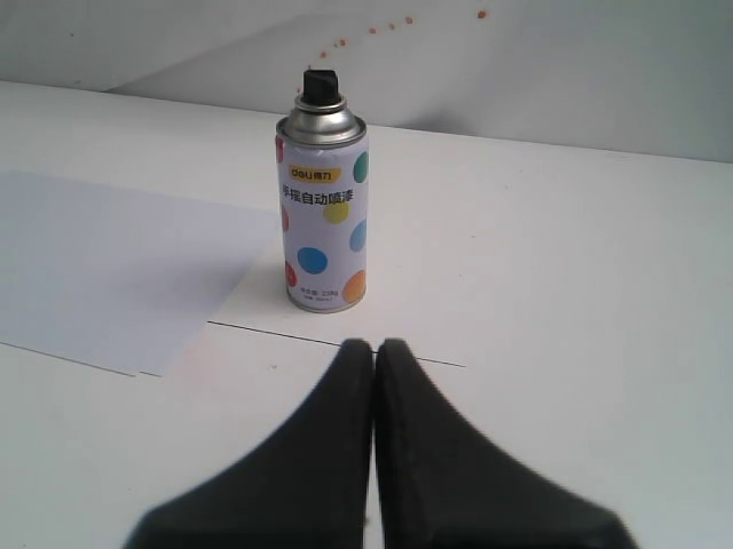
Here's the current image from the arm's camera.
- Suppose someone pokes the paper seen at (109, 269) so it slides right in the picture; does it go toward the centre or away from the centre of the frame?
- toward the centre
- Should a person facing the camera turn right to look at the paper seen at (109, 269)?
- yes
